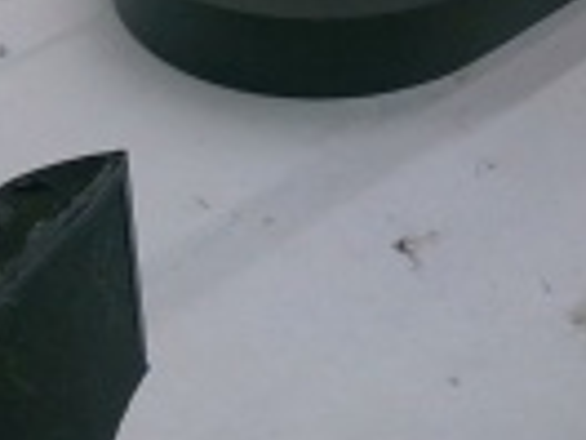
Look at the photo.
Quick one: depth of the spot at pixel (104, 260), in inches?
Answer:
3.8
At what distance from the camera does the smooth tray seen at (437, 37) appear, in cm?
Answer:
29.6
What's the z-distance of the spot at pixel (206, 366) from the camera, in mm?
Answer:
234
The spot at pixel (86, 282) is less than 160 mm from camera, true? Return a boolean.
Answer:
True
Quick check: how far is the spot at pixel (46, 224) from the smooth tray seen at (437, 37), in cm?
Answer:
22.6
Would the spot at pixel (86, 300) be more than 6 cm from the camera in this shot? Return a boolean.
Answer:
True
